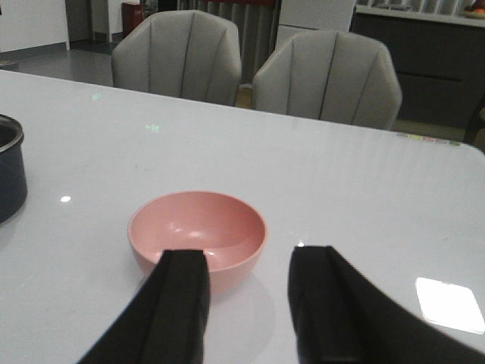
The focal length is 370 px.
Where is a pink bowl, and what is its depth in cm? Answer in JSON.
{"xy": [213, 223], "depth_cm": 42.5}
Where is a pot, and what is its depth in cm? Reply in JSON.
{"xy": [12, 174], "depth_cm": 42.3}
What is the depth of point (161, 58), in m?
1.408
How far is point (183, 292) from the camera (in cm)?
9.5
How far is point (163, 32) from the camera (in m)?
1.391
